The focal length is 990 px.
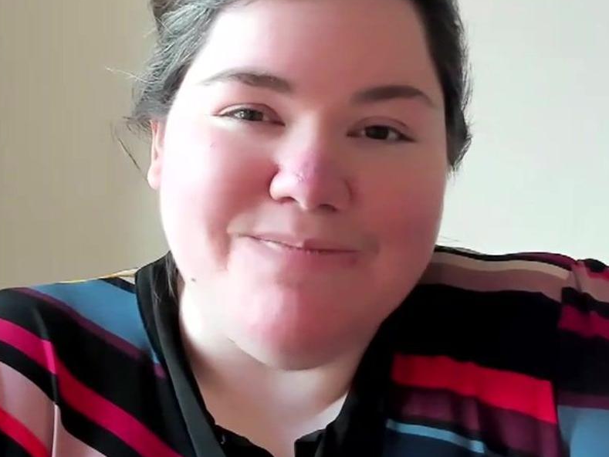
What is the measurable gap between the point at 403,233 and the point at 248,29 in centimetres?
18

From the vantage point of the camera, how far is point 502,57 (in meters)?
1.37

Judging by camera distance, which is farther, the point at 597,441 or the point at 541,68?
the point at 541,68

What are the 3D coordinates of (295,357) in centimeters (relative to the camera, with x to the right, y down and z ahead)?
(-1, 9, 66)

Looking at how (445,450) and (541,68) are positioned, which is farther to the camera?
(541,68)

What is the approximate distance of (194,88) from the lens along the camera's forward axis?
0.69 m

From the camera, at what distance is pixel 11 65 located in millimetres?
1621

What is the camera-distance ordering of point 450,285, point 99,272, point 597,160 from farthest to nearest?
point 99,272
point 597,160
point 450,285

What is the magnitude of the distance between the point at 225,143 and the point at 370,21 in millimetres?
133

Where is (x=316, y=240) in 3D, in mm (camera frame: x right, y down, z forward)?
(7, 8, 633)

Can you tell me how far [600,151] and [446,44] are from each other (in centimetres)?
62

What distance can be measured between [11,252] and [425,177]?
3.54ft

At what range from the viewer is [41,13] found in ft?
5.29

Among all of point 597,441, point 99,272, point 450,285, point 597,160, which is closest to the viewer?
point 597,441

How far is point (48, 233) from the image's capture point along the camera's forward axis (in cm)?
158

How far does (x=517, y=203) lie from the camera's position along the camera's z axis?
1.34m

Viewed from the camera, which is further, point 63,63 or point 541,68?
point 63,63

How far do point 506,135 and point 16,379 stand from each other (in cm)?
85

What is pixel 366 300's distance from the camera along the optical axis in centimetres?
66

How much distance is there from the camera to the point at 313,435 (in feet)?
2.32

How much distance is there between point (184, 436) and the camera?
0.70 m

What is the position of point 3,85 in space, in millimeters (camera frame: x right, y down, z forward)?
(-496, -236, 1620)

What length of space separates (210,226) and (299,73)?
12 centimetres
